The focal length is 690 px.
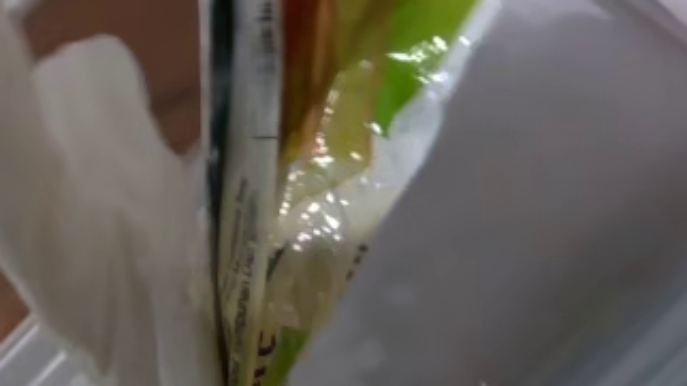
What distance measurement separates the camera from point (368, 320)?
286 mm

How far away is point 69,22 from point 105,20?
20 mm

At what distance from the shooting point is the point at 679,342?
283mm

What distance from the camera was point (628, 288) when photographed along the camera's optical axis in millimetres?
285

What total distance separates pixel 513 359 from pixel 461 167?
7.8cm

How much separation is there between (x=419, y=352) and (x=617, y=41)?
146 millimetres

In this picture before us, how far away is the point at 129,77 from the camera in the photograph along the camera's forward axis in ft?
1.05

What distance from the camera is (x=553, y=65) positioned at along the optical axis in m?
0.31

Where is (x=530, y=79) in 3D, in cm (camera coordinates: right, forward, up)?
(7.4, 30.6, 4.6)

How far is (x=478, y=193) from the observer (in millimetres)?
293

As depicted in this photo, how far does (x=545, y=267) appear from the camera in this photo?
28.7 cm

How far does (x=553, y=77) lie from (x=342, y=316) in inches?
5.07

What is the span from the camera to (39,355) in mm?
289

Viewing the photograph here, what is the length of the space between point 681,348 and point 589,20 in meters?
0.13

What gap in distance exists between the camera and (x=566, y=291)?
285 millimetres

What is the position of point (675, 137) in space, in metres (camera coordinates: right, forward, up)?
(0.123, 0.293, 0.020)

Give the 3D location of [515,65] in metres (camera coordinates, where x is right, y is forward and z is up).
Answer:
(0.068, 0.308, 0.052)
